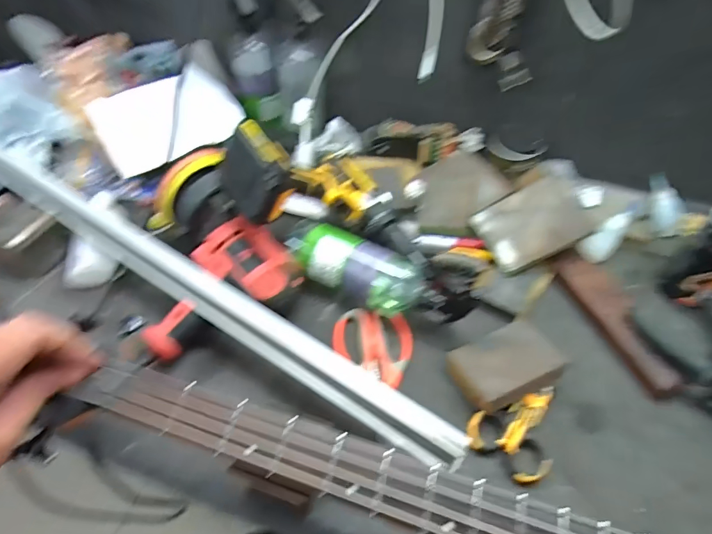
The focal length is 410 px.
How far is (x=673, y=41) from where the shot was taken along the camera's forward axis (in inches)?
19.47

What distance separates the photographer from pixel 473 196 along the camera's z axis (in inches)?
22.96

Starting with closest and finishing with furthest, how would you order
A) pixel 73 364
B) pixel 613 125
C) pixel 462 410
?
pixel 73 364 < pixel 462 410 < pixel 613 125

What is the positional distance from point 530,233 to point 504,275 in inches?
2.45

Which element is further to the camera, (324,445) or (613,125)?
(613,125)

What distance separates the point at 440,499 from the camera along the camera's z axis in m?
0.298

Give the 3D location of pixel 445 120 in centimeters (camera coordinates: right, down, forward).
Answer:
(14.4, -23.3, 65.7)

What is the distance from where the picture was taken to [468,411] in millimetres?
425

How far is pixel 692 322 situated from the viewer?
19.59 inches

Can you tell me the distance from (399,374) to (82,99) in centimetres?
62.4

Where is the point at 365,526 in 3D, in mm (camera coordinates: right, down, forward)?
(9, 224, 356)

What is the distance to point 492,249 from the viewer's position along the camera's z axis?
0.531m

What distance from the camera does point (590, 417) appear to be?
1.407 ft

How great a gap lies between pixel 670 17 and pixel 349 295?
50.3cm

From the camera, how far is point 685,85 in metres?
0.505

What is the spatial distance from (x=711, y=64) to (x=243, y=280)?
0.598 m

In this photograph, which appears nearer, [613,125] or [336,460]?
[336,460]

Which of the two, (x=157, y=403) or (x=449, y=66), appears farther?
(x=449, y=66)

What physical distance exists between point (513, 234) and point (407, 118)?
0.910ft

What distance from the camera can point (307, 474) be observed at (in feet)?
1.002

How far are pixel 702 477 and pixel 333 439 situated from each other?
377 millimetres

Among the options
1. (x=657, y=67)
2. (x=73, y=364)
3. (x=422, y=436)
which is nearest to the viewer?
(x=73, y=364)

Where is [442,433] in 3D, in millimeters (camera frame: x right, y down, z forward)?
(79, 153, 379)
